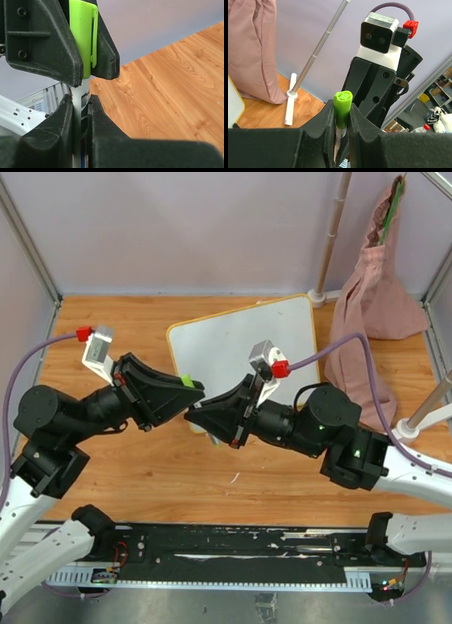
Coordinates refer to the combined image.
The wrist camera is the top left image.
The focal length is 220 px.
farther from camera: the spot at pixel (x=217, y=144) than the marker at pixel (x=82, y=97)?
Yes.
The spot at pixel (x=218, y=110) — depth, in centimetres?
55.4 cm.
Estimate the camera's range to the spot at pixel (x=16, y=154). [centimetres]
3.2 cm.
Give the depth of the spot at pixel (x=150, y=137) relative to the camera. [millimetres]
548 mm.
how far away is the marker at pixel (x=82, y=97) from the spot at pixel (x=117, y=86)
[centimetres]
58.9 cm.
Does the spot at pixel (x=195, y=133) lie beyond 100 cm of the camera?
No.
